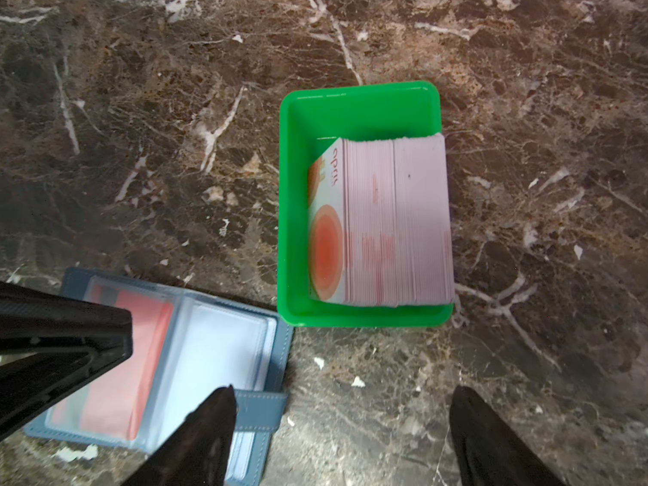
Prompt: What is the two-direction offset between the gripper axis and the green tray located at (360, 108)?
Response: Right: 1.2 centimeters / up: 7.3 centimeters.

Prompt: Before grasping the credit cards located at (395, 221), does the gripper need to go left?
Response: No.

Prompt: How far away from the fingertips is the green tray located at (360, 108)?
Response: Approx. 15.6 centimeters.

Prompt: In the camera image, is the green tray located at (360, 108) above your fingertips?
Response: Yes.

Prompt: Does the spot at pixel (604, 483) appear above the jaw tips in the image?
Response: No.

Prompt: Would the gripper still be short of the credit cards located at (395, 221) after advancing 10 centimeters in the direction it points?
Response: No.

